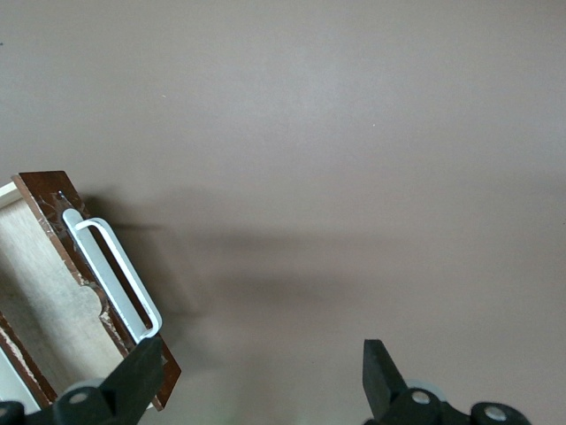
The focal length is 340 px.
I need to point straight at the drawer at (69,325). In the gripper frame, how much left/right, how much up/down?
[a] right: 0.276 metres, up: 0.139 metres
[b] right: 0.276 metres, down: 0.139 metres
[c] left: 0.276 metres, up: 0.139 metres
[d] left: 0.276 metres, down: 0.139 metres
d
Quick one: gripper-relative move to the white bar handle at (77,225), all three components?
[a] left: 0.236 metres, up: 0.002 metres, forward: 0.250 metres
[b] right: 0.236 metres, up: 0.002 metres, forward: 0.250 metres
a
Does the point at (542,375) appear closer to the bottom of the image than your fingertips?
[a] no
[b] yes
b
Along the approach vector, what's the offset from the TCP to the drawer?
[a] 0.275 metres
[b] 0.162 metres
a
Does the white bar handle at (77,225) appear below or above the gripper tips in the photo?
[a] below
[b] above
b
